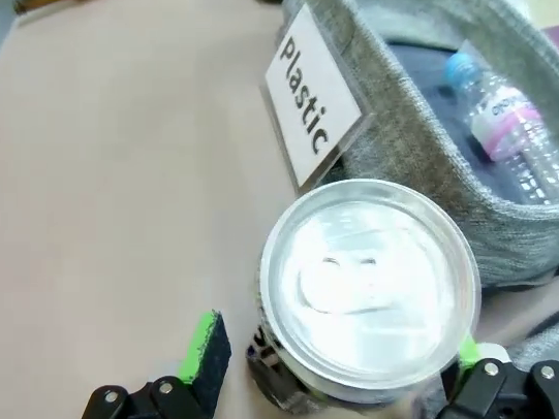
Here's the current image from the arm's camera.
I need to know which is nearer the camera, the spot at pixel (486, 219) or the spot at pixel (55, 197).
the spot at pixel (486, 219)
I need to know which is nearer the camera, the spot at pixel (506, 248) or the spot at pixel (221, 33).
the spot at pixel (506, 248)
I need to know which is nearer the camera, the spot at pixel (466, 287) or the spot at pixel (275, 72).
the spot at pixel (466, 287)
How far back from the lens is the spot at pixel (365, 197)? No need to be exact.
4 in
